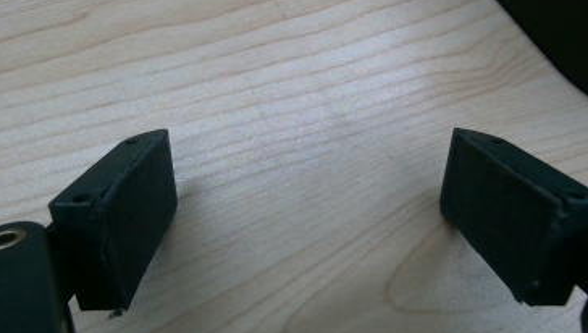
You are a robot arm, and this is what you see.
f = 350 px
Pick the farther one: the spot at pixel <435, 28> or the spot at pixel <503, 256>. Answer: The spot at pixel <435, 28> is deeper.
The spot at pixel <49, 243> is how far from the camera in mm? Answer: I'd say 61 millimeters.
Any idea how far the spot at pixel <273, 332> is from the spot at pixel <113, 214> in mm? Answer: Around 49 millimeters.
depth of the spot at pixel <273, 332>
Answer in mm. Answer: The camera is 88 millimeters from the spot at pixel <273, 332>.
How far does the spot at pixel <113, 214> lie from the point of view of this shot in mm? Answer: It's about 64 millimeters away.
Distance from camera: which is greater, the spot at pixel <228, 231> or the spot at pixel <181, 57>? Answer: It would be the spot at pixel <181, 57>.
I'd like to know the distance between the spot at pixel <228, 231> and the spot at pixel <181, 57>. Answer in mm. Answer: Around 65 millimeters.
